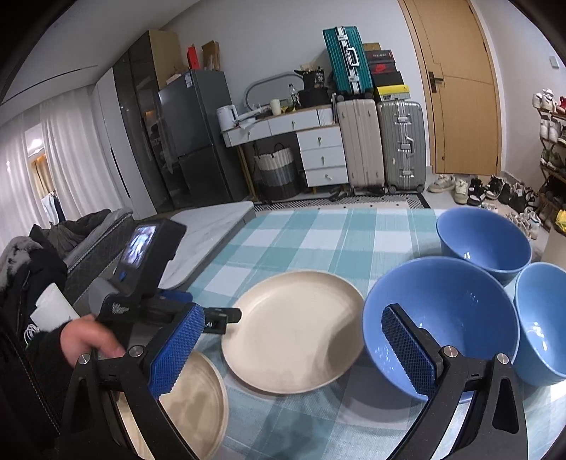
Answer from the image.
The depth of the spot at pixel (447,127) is 147.3cm.
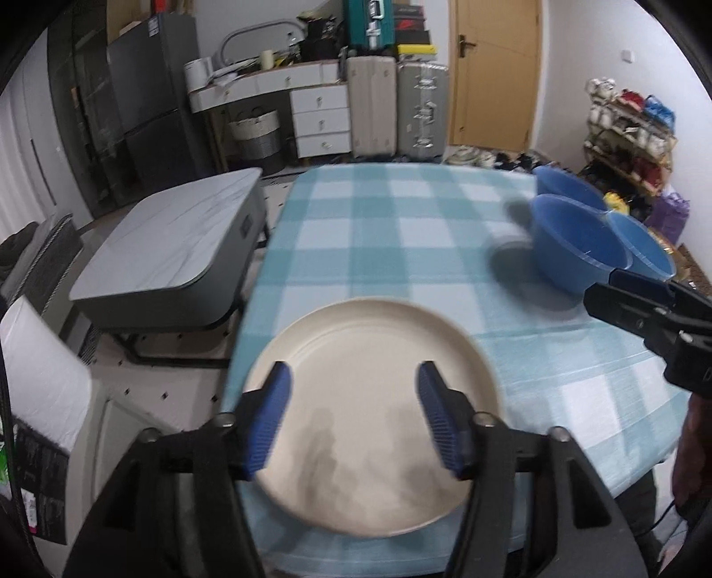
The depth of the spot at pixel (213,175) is 172.6cm.
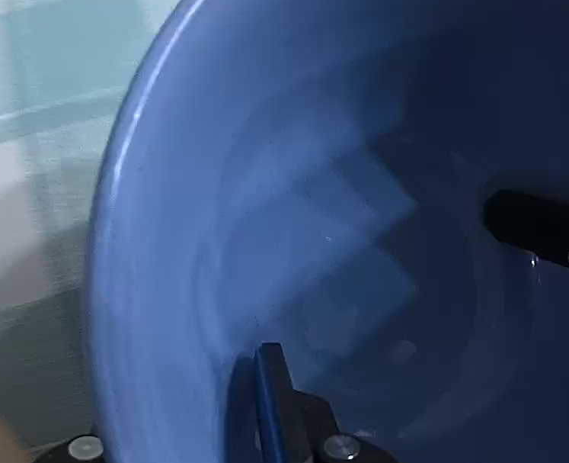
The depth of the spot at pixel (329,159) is 12.7cm.
